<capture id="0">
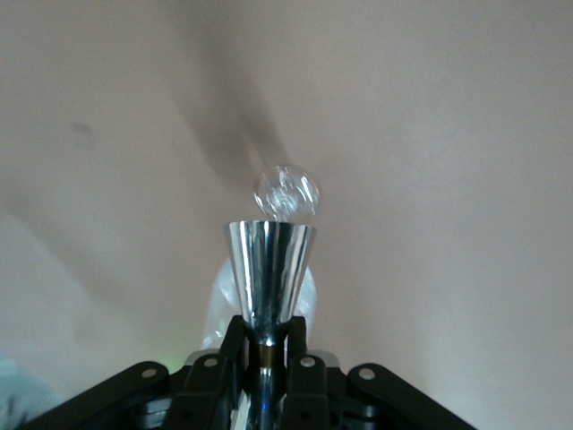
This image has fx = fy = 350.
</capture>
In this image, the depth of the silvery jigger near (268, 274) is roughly 13.5cm.
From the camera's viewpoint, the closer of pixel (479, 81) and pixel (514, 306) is pixel (479, 81).
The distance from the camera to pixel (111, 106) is 33.5cm.
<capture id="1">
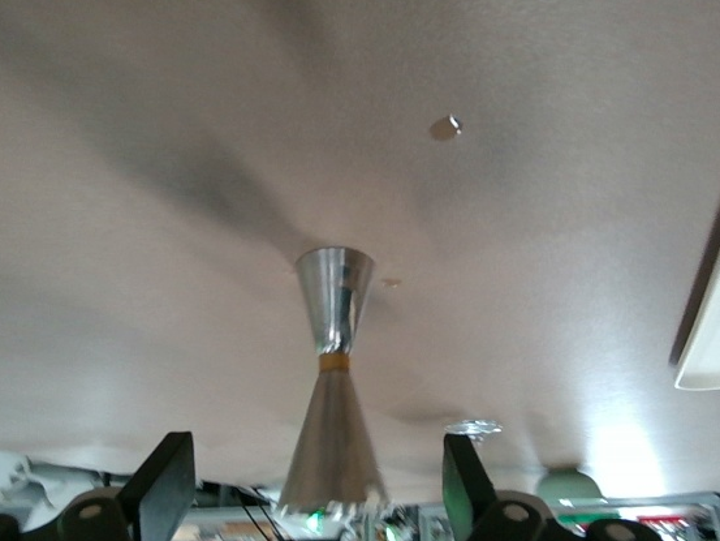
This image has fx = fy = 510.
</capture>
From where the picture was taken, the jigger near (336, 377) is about 22.4cm away.
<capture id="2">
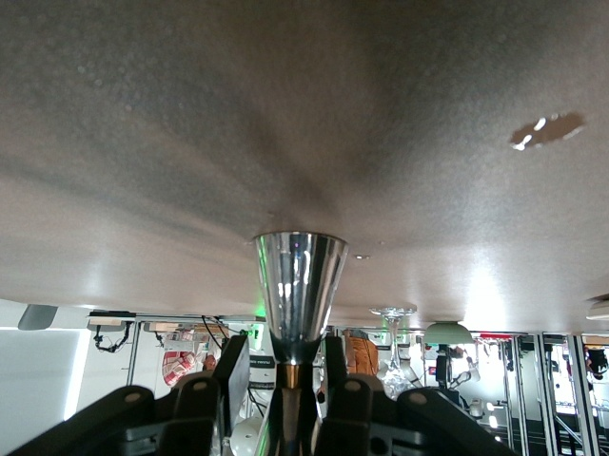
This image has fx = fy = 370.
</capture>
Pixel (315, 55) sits 5.3cm from the camera.
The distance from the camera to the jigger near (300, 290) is 14.4cm.
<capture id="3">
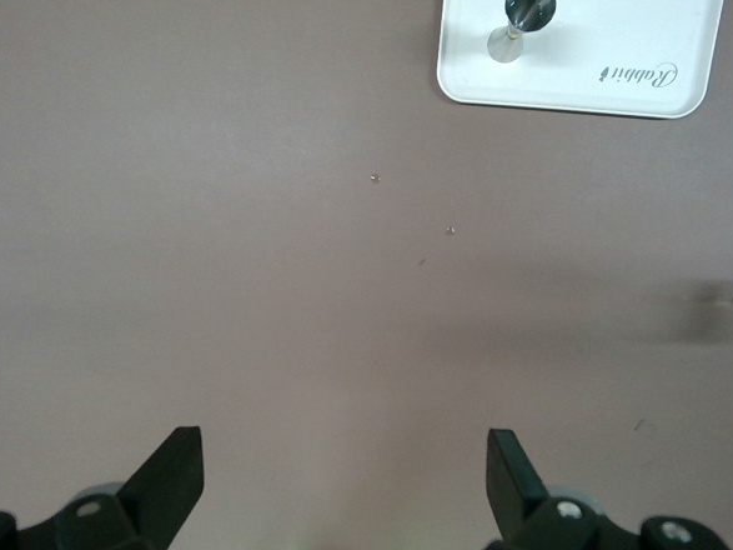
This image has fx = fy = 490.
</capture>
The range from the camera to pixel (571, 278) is 59.8cm.
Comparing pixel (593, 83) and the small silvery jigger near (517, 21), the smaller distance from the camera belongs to the small silvery jigger near (517, 21).
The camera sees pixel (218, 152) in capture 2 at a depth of 8.2cm.
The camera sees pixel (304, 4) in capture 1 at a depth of 13.5cm.
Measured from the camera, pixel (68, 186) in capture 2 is 10.5cm away.
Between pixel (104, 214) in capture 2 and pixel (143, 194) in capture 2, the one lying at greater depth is pixel (104, 214) in capture 2.
